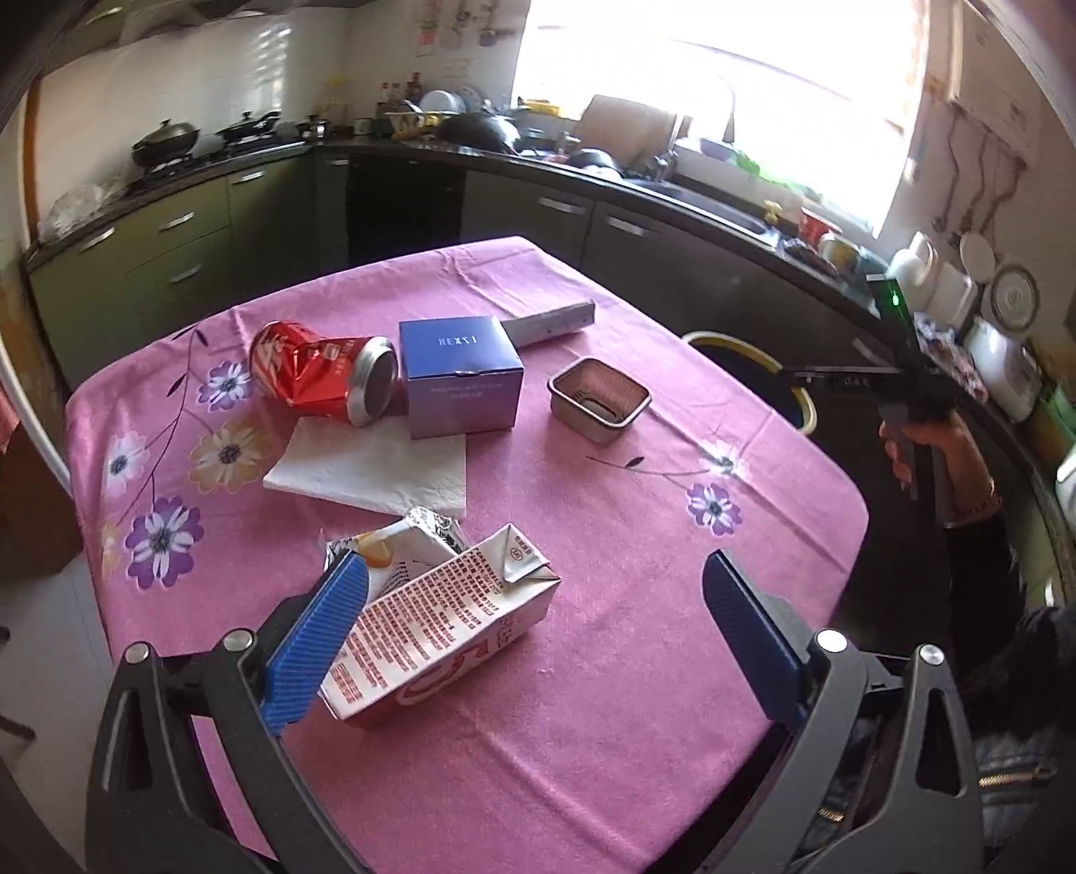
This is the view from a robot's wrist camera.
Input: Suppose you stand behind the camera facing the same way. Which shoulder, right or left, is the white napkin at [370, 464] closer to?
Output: left
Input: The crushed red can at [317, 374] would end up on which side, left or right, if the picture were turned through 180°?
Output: right
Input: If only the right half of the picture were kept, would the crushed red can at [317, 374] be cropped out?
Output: yes
